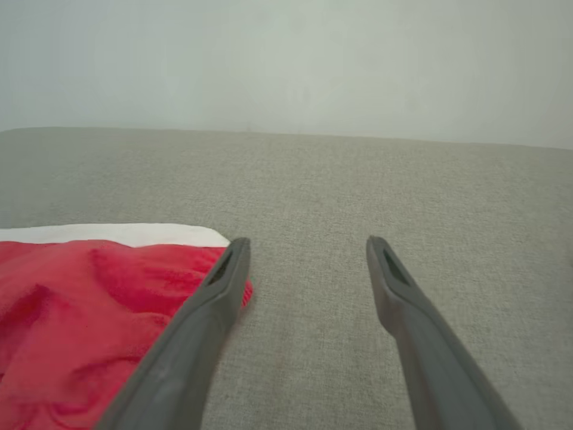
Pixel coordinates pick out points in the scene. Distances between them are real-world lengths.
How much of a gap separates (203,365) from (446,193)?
270 millimetres

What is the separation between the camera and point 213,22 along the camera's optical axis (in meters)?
0.478

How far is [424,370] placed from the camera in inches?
2.36

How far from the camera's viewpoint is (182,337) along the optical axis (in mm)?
69

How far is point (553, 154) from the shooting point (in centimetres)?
32.0

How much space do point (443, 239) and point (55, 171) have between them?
1.398ft

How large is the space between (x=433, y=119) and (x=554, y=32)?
0.184m

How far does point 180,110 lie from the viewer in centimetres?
58.7

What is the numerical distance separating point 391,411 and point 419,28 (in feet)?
1.547

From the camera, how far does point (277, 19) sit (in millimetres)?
452

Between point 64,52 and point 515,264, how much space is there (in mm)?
753

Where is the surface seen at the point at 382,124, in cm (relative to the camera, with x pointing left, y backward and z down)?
(-16.7, -50.5, -15.7)

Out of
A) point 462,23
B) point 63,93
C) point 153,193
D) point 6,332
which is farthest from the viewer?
point 63,93

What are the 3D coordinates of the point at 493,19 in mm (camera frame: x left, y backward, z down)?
(-278, -377, -265)

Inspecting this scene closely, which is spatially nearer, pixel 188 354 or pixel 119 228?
pixel 188 354

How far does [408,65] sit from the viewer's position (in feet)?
1.446

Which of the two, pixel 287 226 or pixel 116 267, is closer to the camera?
pixel 116 267

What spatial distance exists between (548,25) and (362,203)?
383 mm

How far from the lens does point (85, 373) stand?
0.432 ft

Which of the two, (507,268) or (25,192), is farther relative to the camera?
(25,192)

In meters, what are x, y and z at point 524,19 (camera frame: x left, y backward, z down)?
(-0.317, -0.366, -0.263)

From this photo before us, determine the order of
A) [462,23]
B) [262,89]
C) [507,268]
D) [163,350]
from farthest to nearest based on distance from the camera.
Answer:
[262,89] > [462,23] > [507,268] > [163,350]

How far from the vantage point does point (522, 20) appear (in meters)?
0.367
